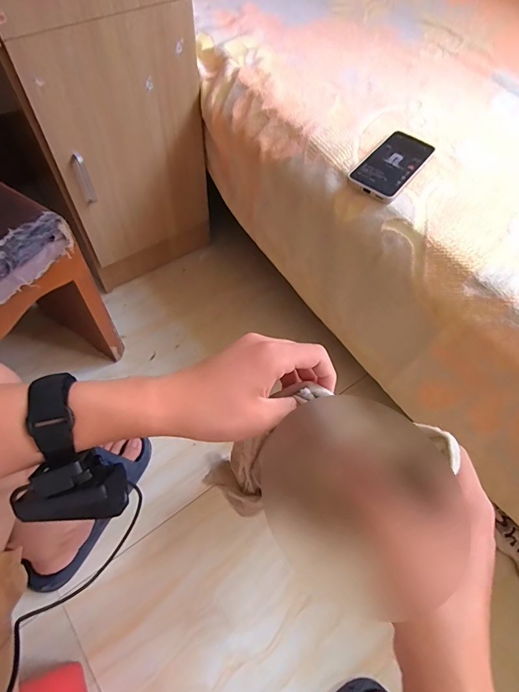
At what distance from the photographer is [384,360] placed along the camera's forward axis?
2.367 feet

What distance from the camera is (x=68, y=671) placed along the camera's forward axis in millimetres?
613

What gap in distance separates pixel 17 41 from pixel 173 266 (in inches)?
23.79

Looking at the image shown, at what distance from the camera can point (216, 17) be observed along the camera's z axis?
0.850 meters

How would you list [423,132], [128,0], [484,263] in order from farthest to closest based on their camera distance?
1. [423,132]
2. [128,0]
3. [484,263]

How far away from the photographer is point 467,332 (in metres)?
0.552

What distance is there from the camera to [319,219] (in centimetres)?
67.4

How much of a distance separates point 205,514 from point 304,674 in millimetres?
305

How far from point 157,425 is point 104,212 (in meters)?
0.715

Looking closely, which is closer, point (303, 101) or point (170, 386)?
point (170, 386)

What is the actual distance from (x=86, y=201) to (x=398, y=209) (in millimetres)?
600

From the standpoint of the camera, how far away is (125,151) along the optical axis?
0.762m

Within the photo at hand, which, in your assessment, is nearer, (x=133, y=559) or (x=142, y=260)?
(x=133, y=559)

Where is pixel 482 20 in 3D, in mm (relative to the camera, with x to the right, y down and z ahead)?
(524, -764, 936)

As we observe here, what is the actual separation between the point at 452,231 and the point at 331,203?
0.613 ft

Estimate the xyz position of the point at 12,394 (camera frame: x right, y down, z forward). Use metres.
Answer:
(-0.163, 0.032, 0.263)

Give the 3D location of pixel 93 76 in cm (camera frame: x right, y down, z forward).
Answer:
(-26.9, -43.7, 64.6)

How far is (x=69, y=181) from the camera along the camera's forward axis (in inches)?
29.73

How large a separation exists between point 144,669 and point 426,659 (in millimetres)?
653

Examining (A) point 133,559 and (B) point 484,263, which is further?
(A) point 133,559

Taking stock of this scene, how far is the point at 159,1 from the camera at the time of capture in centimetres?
62.1

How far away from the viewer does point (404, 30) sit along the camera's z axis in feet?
2.984

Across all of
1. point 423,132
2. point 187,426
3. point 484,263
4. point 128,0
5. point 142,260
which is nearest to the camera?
point 187,426
